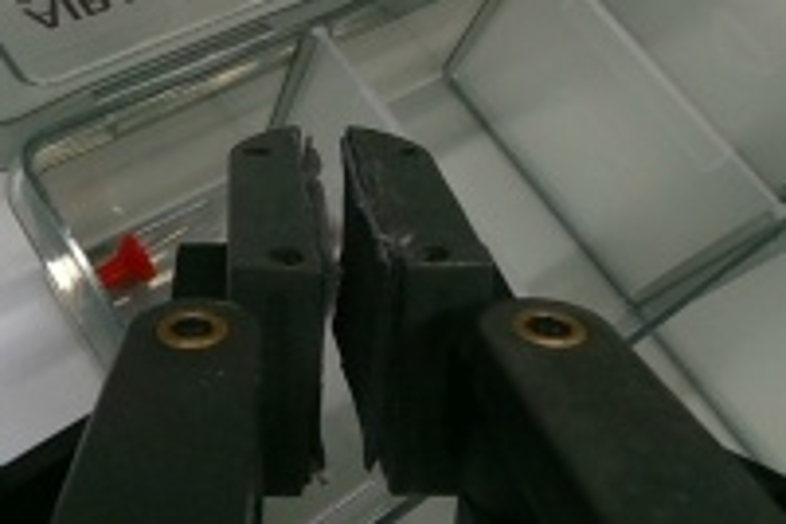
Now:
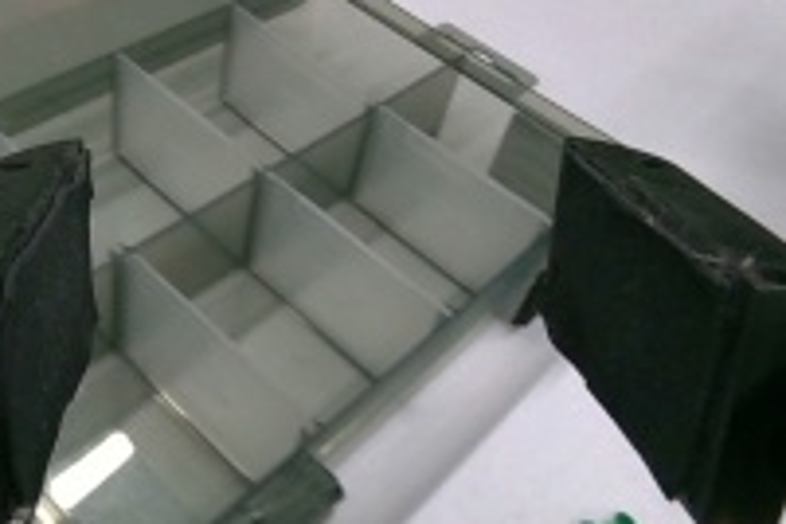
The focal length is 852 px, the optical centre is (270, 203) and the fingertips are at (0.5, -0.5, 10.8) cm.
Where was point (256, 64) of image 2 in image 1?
out of view
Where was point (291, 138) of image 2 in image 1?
[730, 108]
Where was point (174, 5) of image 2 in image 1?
out of view
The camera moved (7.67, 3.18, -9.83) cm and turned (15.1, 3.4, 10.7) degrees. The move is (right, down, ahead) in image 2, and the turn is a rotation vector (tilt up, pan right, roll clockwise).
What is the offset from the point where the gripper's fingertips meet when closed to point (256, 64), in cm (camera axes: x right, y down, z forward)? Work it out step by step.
Match in image 1: out of view, so can't triangulate
Depth ≈ 29.1 cm
Right of the camera = (x - centre x) · depth / focal length = (256 - 270) · 29.1 / 852 = -0.5 cm
Down from the camera = (y - centre y) · depth / focal length = (64 - 203) · 29.1 / 852 = -4.7 cm
Offset = (right, down, depth) - fingertips = (-0.5, -4.7, 29.1) - (0.5, -0.5, 10.8) = (-1.0, -4.2, 18.3) cm
Would closing now pinch that exact spot? no
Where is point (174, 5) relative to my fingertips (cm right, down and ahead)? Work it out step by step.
Match in image 1: out of view, so can't triangulate
Depth ≈ 34.3 cm
Right of the camera = (x - centre x) · depth / focal length = (174 - 270) · 34.3 / 852 = -3.9 cm
Down from the camera = (y - centre y) · depth / focal length = (5 - 203) · 34.3 / 852 = -8.0 cm
Offset = (right, down, depth) - fingertips = (-3.9, -8.0, 34.3) - (0.5, -0.5, 10.8) = (-4.4, -7.5, 23.5) cm
Would closing now pinch that exact spot? no
